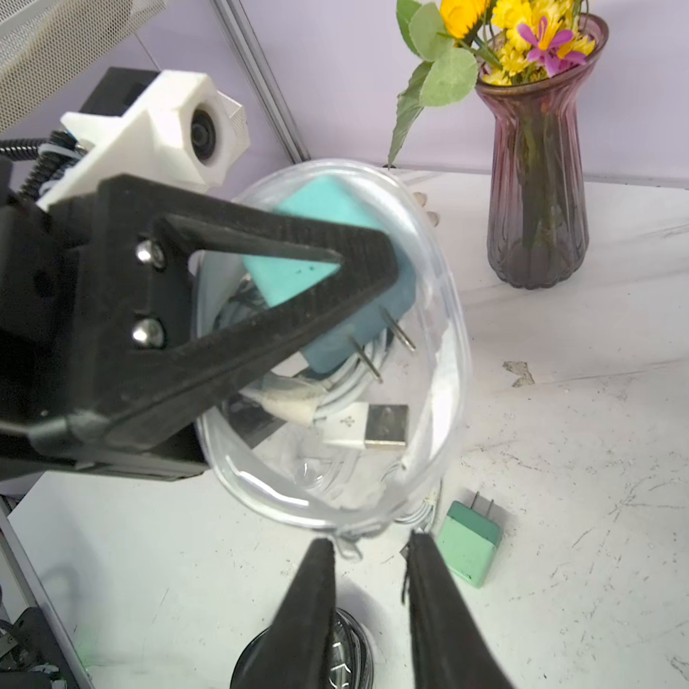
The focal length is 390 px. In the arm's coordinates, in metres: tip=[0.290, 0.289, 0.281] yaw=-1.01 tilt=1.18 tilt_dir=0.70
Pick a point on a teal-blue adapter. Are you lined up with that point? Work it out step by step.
Teal-blue adapter: pixel (322, 208)
Spot straight below the gripper: (368, 557)
Error right in the image ≈ -0.002 m
Error up in the image ≈ 0.084 m
Image right, in the arm's axes = (cos(yaw), sin(yaw)) = (cos(-1.01), sin(-1.01)) = (0.532, -0.847)
Image up, in the arm's axes = (-sin(yaw), cos(yaw)) = (0.847, 0.532)
Move = error right × image right + error up × image up = -0.002 × (0.532, -0.847) + 0.084 × (0.847, 0.532) = (0.070, 0.046) m
Target = tip + move = (0.290, 0.289) + (0.070, 0.046) = (0.360, 0.335) m
Length of the move = √(0.070² + 0.046²) = 0.084 m
Lined up (within 0.02 m)? 0.084 ≥ 0.02, so no
